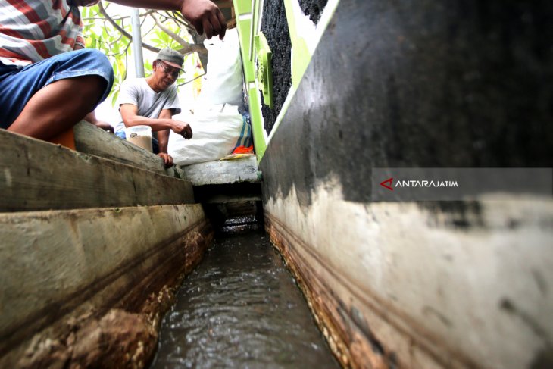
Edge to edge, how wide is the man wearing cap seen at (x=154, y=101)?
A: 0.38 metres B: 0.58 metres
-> A
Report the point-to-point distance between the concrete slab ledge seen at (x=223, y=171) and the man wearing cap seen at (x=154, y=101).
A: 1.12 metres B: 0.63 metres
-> B
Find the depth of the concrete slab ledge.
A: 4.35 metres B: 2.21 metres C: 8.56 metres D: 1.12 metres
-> B
